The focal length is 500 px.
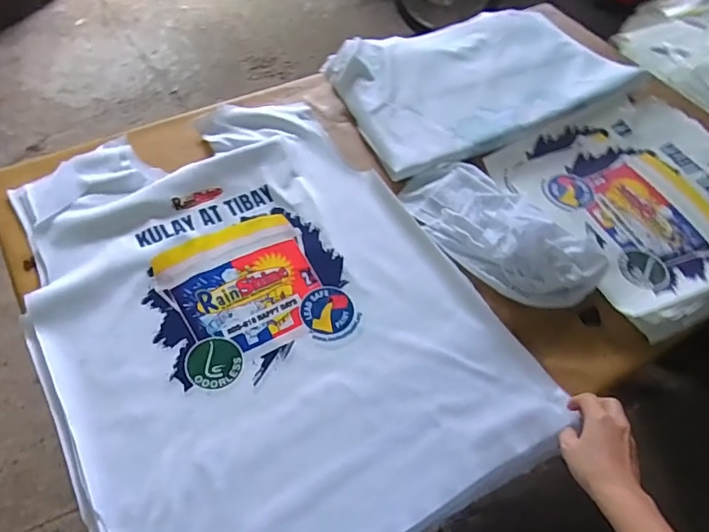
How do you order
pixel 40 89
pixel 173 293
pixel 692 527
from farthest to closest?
pixel 40 89
pixel 692 527
pixel 173 293

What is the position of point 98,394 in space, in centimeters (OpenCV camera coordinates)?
(-30.5, 15.4, 59.0)

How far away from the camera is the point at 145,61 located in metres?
2.31

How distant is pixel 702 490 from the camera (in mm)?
1275

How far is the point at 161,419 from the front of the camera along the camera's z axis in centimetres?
58.8

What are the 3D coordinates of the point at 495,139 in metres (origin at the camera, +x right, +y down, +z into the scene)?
(0.243, -0.216, 0.865)

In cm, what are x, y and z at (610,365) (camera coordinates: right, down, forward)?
(34.1, 13.3, 65.8)

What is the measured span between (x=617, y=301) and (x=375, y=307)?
1.134ft

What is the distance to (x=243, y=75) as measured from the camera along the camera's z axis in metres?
2.30

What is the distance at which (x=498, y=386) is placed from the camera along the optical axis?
63.5cm

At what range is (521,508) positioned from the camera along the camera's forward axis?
1148mm

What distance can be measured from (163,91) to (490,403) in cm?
207.1

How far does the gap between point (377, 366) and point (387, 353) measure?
25mm

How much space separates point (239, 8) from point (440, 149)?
7.205 feet

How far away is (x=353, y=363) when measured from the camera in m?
0.64

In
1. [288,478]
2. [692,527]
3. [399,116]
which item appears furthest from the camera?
[692,527]

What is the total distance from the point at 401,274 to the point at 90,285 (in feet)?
1.40

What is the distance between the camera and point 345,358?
639 millimetres

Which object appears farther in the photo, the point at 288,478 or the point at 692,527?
the point at 692,527

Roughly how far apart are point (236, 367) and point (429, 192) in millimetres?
414

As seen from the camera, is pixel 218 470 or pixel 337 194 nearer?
pixel 218 470

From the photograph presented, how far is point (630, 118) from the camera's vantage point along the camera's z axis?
923 millimetres

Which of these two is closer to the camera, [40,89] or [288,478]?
[288,478]
